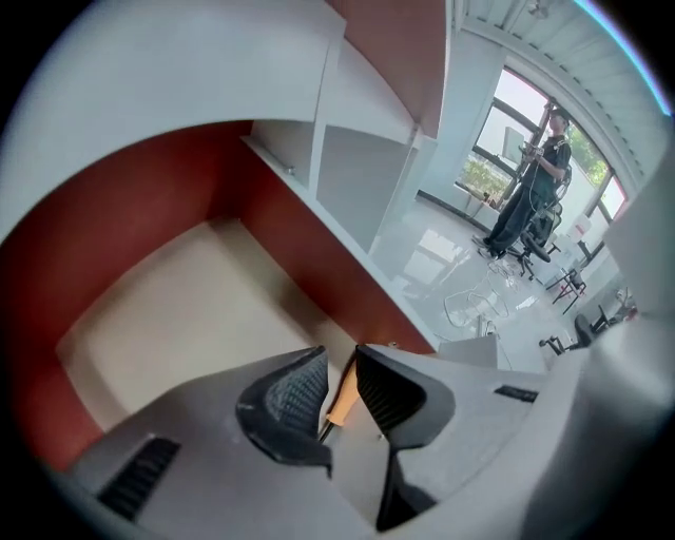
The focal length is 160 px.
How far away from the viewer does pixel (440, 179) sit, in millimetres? It's roughly 2069 millimetres from the lens.
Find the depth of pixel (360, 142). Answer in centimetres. Roughly 50.4 centimetres.
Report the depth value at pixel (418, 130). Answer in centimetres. 40.5 centimetres from the camera.
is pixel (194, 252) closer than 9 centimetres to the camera No
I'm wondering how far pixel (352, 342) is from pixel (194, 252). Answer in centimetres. Straight line: 21.4 centimetres.
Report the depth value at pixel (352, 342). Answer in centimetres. The camera is 19.0 centimetres from pixel (352, 342).
